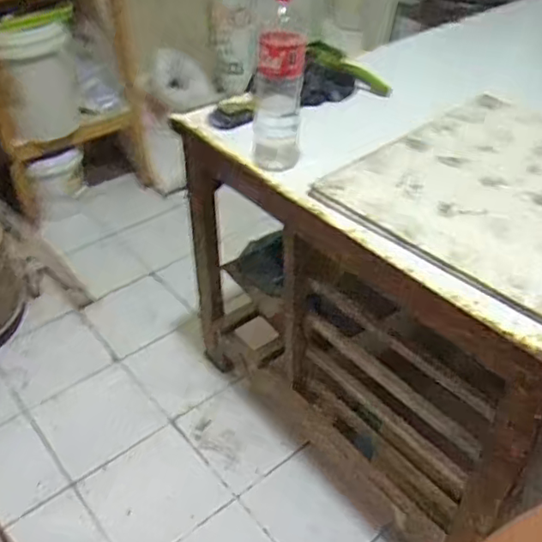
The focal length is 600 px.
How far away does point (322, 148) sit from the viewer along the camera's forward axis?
1677 mm

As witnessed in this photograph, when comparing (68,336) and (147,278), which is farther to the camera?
(147,278)

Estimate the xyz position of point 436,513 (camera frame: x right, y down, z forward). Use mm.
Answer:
(384, 560, 1379)

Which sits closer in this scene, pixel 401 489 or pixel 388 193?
pixel 388 193

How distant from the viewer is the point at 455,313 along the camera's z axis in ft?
3.016

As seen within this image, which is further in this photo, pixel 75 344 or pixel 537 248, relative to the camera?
pixel 75 344

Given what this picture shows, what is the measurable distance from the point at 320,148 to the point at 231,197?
0.977 feet

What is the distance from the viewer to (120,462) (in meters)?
1.670

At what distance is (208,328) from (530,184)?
1031mm

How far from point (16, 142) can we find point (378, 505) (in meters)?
2.023

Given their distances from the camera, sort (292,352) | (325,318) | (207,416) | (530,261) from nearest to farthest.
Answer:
(530,261) → (325,318) → (292,352) → (207,416)

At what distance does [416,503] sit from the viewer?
139.5cm

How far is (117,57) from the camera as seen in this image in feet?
8.912

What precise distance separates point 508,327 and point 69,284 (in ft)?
6.212

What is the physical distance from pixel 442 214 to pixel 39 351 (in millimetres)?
1534

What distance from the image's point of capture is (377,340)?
1263mm

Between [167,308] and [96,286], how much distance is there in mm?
373

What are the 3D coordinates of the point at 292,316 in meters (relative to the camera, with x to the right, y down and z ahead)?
(0.053, 0.114, 1.517)

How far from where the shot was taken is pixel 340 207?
1.107 meters

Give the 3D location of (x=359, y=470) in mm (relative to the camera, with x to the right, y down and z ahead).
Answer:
(221, 498, 1490)

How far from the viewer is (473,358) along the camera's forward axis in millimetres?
941

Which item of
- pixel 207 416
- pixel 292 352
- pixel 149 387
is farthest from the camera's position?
pixel 149 387

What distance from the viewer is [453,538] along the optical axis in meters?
1.224
